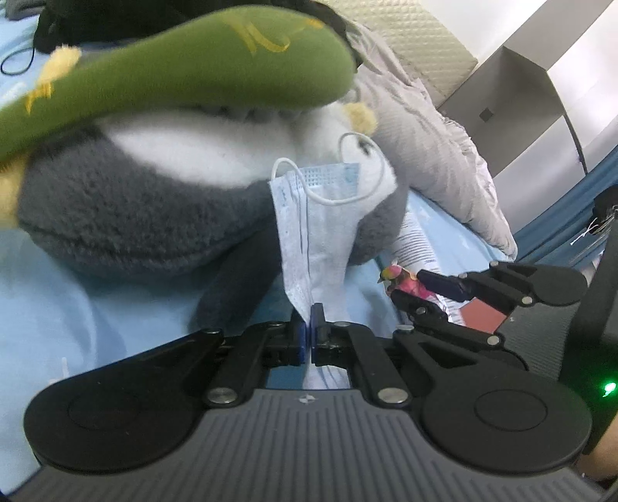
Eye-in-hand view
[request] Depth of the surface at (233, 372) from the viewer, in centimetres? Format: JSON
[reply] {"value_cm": 6.9}
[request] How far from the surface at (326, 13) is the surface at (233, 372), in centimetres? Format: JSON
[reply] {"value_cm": 79.6}
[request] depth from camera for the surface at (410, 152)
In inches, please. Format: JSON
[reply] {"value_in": 17.3}
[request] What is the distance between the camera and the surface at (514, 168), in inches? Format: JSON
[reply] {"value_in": 58.3}
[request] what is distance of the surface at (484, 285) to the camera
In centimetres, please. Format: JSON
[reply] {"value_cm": 18.5}
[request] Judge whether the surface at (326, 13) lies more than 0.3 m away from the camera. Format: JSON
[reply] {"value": true}
